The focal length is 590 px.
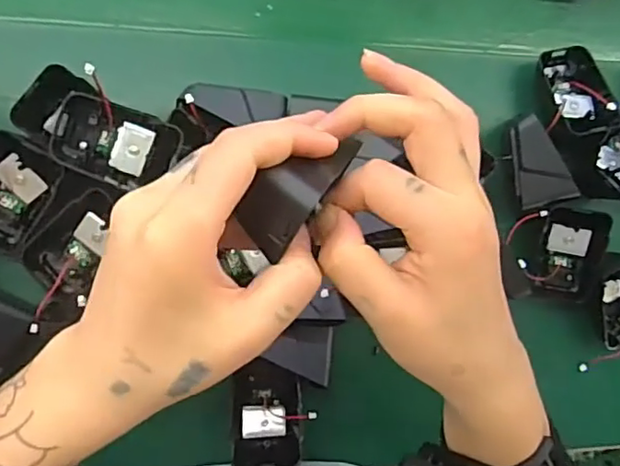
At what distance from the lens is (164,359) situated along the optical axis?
0.228 metres

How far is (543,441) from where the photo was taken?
0.287 meters

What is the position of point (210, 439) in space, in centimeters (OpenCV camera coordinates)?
(-5.9, 12.5, 36.2)

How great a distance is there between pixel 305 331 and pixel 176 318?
15.6cm

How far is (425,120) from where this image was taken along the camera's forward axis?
237mm

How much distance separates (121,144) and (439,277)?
0.717ft

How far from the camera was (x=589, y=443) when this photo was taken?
0.444 meters

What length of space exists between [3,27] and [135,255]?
25.7 cm

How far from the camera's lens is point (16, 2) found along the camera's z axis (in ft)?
1.318

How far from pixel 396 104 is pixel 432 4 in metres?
0.243

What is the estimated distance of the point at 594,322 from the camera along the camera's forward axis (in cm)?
42.3

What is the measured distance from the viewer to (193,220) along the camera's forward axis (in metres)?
0.208

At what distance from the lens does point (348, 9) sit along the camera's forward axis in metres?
0.431

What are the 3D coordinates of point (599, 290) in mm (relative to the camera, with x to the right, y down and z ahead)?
(206, 40, 406)

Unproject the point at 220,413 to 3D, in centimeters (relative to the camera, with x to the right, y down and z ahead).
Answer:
(-5.4, 11.0, 36.6)

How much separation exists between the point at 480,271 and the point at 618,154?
26.7cm

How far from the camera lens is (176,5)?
41.9cm

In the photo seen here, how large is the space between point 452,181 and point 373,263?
0.046 meters
